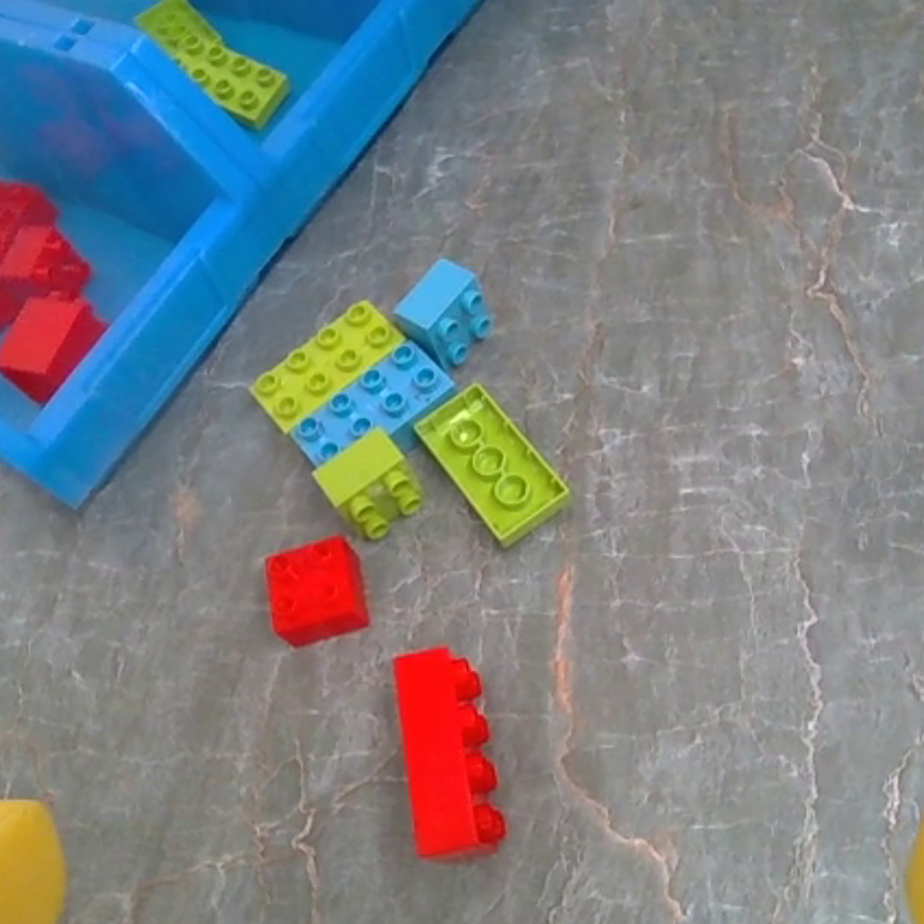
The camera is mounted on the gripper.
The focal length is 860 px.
On the screen, which way vertically is the small red lego @ (53, 336) from the small green lego @ (513, 489)? Up or down?
Answer: up
To reach the small green lego @ (513, 489), which way would the small red lego @ (53, 336) need to slide across the image, right or left?
Answer: right
Does forward motion of 10 cm put the gripper's fingertips on the near side of the point level with the small green lego @ (513, 489)?
Answer: yep
If the gripper travels 20 cm the way it's pointing, do its fingertips pass the point level with the small red lego @ (53, 336)?
Answer: nope
